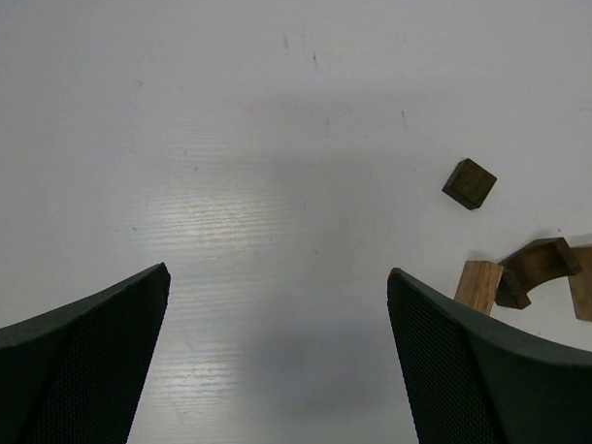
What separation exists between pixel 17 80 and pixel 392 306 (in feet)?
1.06

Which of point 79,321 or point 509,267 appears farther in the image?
point 509,267

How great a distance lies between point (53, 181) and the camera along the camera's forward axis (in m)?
0.28

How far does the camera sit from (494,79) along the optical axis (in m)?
0.33

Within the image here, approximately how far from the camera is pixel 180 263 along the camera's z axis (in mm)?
287

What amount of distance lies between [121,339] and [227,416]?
0.664 feet

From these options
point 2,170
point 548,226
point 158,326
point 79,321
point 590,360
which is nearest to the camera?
point 590,360

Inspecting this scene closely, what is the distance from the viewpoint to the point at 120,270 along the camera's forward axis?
11.10 inches

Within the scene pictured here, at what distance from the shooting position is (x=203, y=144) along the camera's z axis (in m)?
0.30

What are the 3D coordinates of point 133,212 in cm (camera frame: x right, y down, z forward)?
(-12.4, -0.7, 28.7)

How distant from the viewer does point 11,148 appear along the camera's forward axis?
0.931 ft

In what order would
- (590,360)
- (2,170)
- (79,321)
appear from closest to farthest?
1. (590,360)
2. (79,321)
3. (2,170)

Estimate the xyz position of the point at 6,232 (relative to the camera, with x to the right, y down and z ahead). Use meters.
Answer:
(-0.216, 0.008, 0.277)

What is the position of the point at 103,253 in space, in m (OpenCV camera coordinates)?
(-0.145, 0.024, 0.282)

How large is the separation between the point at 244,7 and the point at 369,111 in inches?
5.33

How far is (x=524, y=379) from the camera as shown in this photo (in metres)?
0.06

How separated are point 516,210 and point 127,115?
326 mm

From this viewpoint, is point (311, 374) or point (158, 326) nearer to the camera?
point (158, 326)

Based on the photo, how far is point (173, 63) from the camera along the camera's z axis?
303 mm

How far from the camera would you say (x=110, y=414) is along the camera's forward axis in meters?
0.10

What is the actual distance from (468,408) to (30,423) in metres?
0.09

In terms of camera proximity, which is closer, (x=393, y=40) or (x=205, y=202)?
(x=205, y=202)

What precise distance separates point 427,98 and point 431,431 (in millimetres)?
283
